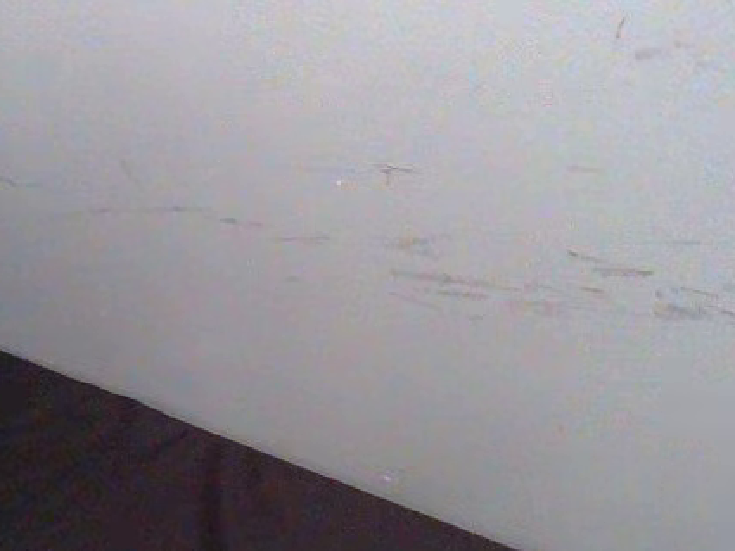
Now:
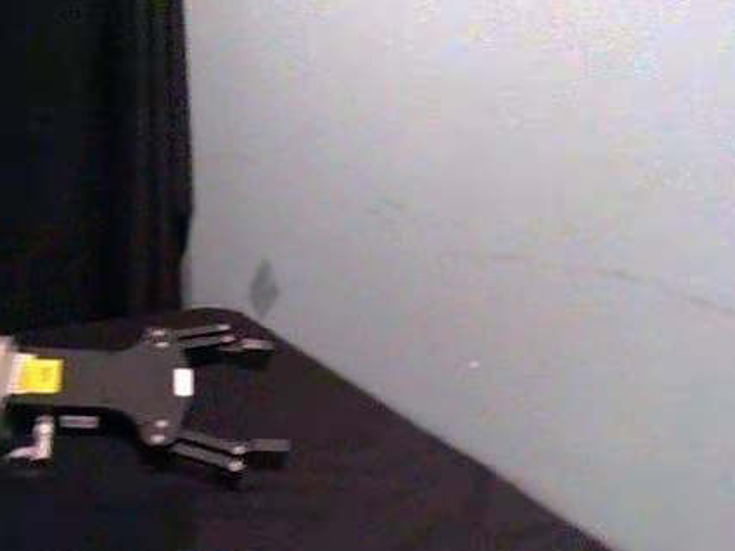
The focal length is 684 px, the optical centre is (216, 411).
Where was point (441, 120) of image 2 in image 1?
[20, 95]
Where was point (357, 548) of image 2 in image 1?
[11, 496]
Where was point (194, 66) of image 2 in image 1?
out of view
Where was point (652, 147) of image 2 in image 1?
[170, 99]
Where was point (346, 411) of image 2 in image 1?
[8, 382]
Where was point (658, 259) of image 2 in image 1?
[198, 192]
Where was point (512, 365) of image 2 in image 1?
[129, 306]
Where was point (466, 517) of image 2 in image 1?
[112, 446]
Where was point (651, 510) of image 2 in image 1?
[249, 401]
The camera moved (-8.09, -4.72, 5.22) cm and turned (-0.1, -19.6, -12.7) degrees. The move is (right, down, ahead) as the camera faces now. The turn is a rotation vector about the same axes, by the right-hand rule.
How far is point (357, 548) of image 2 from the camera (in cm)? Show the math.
Match in image 1: (11, 496)
Lens distortion: small
With the camera's turn undone = (11, 496) rotated by (0.1, 19.6, 12.7) degrees = (236, 471)
Disparity in x = 236 - 357 = -121 px
Pixels from centre = 236 - 216 = 20 px
Depth = (focal length × move right - pixels from centre × move ahead) / disparity = (684 × (-8.09) - 20 × 5.22) / (-121) = (-5533.56 - 104.4) / (-121) = -5637.96 / (-121) = 46.6 cm
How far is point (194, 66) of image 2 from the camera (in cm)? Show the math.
Match in image 1: out of view, so can't triangulate
Depth by eye ≈ 87.5 cm
